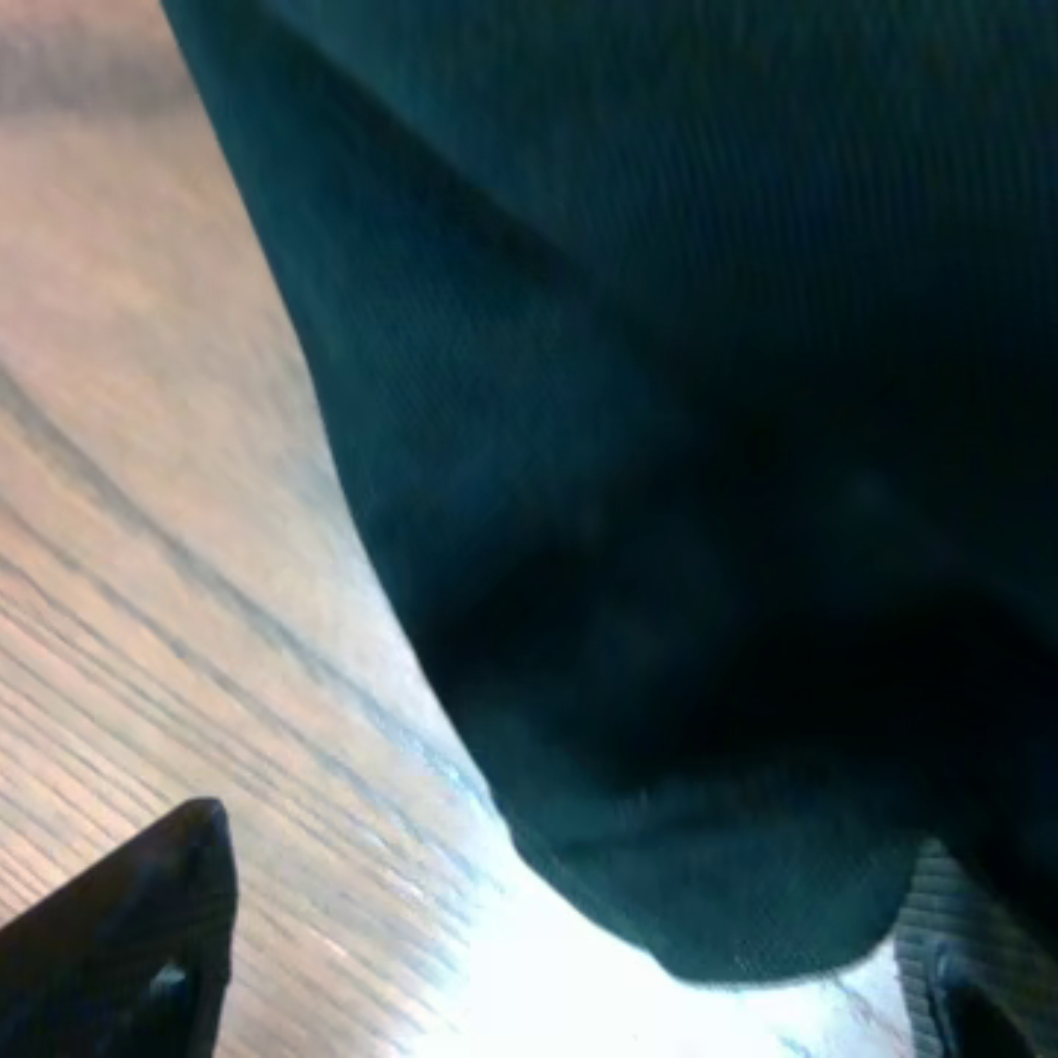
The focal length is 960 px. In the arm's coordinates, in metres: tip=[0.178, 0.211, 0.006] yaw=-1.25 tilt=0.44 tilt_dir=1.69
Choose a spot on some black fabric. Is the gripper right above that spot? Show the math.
Black fabric: at (900, 336)
Spot straight below the gripper: (606, 797)
Error right in the picture ~ 0.025 m
Error up in the picture ~ 0.053 m
Picture right, in the arm's axes = (cos(yaw), sin(yaw)) = (cos(-1.25), sin(-1.25)) = (0.315, -0.949)
Picture up, in the arm's axes = (-sin(yaw), cos(yaw)) = (0.949, 0.315)
Move = error right * picture right + error up * picture up = 0.025 * (0.315, -0.949) + 0.053 * (0.949, 0.315) = (0.058, -0.007) m
New position = tip + move = (0.178, 0.211) + (0.058, -0.007) = (0.236, 0.204) m
Length of the move = sqrt(0.058**2 + (-0.007)**2) = 0.058 m
Lined up (within 0.02 m)? 0.058 >= 0.02, so no
